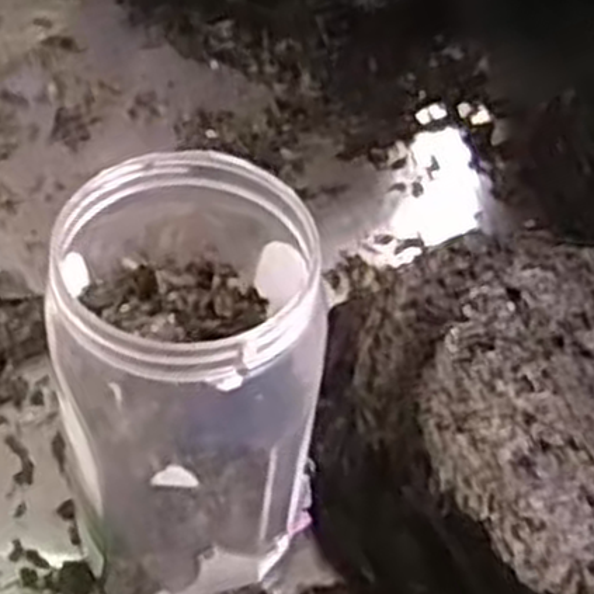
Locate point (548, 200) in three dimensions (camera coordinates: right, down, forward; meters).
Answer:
(0.173, -0.067, 0.775)

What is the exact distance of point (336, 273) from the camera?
2.355ft

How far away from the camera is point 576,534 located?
0.498 meters

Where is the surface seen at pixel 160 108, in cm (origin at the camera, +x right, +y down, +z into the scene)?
(-10.1, -13.9, 81.0)

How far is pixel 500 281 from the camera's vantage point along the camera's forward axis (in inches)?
22.48

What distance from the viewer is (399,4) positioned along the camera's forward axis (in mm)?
882

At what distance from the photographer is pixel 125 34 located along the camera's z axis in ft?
2.827

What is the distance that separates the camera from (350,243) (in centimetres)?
74.0

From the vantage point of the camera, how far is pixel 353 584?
57.8 centimetres

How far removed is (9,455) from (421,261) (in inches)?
10.08

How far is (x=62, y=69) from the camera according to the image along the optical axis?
32.61 inches

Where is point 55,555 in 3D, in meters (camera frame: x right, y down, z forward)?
(-0.129, 0.137, 0.580)

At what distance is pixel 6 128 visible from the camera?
78.0 cm
